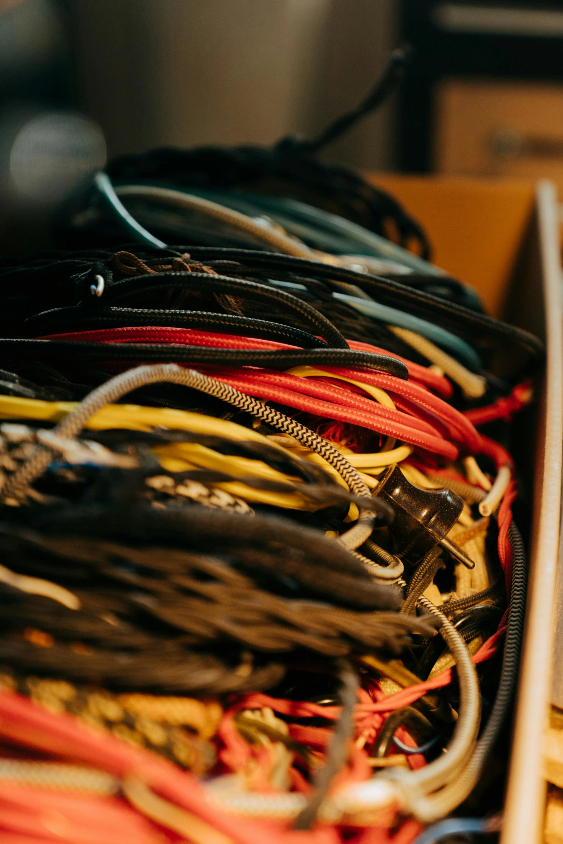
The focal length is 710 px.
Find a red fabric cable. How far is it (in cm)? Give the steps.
Pixel: (257, 344)
Endpoints: (45, 337), (474, 428)
Span in the image = √((474 - 45)² + (428 - 337)²) = 439 px
Actual span ≈ 19.3 cm
Depth = focal length · actual span / span in the image = 710 · 19.3 / 439 = 31.2 cm
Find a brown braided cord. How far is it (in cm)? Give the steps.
Pixel: (146, 269)
Endpoints: (111, 261), (216, 272)
Span in the image = √((216 - 111)² + (272 - 261)²) = 106 px
Actual span ≈ 4.5 cm
Depth = focal length · actual span / span in the image = 710 · 4.5 / 106 = 30.1 cm
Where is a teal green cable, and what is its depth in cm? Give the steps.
Pixel: (414, 326)
Endpoints: (332, 292), (479, 358)
Span in the image = √((479 - 332)² + (358 - 292)²) = 161 px
Actual span ≈ 8.2 cm
Depth = focal length · actual span / span in the image = 710 · 8.2 / 161 = 36.2 cm
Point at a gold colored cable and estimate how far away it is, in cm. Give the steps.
Pixel: (219, 215)
Endpoints: (115, 188), (315, 254)
Span in the image = √((315 - 115)² + (254 - 188)²) = 211 px
Actual span ≈ 11.5 cm
Depth = focal length · actual span / span in the image = 710 · 11.5 / 211 = 38.7 cm
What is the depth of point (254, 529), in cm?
24.7
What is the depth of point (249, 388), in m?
0.30
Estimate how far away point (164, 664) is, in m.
0.24
